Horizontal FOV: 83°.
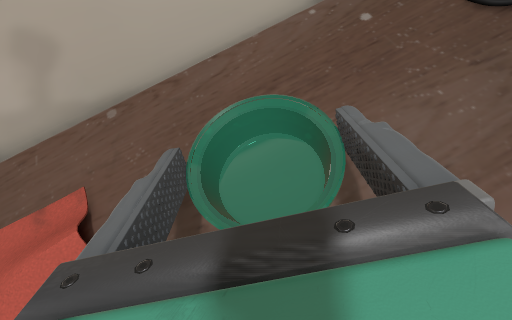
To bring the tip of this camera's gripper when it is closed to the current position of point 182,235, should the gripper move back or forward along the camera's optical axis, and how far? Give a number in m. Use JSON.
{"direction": "forward", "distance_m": 0.034}

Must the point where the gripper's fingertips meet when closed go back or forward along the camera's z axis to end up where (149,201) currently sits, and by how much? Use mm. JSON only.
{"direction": "back", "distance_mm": 53}

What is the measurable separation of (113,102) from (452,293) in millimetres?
346

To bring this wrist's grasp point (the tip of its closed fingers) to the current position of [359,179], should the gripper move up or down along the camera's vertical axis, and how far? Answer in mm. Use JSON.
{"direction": "down", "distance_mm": 24}

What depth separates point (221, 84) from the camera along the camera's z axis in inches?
11.22

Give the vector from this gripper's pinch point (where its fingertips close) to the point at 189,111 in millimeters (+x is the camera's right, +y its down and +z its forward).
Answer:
(-66, -37, 92)

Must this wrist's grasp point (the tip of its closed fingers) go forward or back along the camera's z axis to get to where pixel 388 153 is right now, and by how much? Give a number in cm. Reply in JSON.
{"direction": "back", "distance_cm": 7.4}

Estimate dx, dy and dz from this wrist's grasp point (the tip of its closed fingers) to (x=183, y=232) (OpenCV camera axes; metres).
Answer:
(-0.058, 0.065, 0.035)

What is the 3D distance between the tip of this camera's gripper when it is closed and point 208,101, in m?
0.114

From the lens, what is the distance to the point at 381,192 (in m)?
0.118

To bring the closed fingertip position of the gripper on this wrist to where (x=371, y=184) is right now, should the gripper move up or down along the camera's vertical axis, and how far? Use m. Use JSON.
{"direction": "down", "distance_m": 0.021}

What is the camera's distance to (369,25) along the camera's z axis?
0.280 m

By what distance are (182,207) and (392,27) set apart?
0.252 m

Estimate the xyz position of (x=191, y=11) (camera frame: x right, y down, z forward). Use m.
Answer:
(-0.063, -0.144, 0.281)

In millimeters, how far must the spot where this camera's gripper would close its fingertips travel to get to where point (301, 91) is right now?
99

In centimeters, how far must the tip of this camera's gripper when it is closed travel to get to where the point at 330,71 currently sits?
12.4

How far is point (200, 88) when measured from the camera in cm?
28.9

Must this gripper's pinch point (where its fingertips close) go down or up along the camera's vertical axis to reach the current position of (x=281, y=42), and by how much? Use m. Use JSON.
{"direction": "up", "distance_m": 0.111}

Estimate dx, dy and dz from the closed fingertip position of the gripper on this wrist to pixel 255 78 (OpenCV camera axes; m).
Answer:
(-0.003, -0.069, 0.094)

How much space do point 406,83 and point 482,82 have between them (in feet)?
0.177
